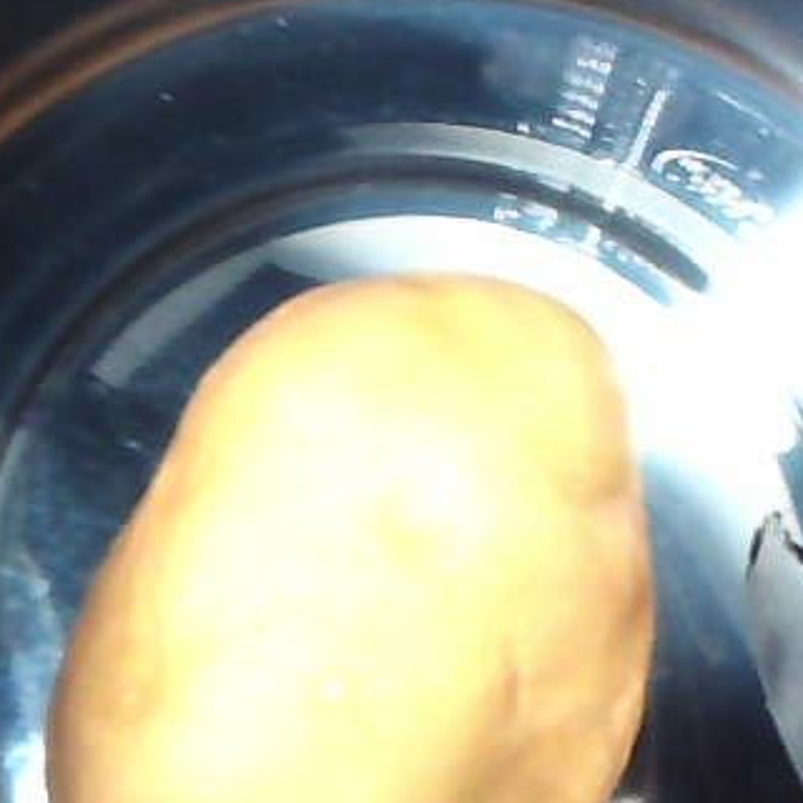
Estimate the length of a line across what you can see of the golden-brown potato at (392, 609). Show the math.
Real size ≈ 5.7 cm
Endpoints: (81, 609), (653, 609)
Apparent size = 653 - 81 = 572 px
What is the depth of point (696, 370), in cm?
17.0
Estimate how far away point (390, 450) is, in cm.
10.4
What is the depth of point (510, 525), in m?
0.103
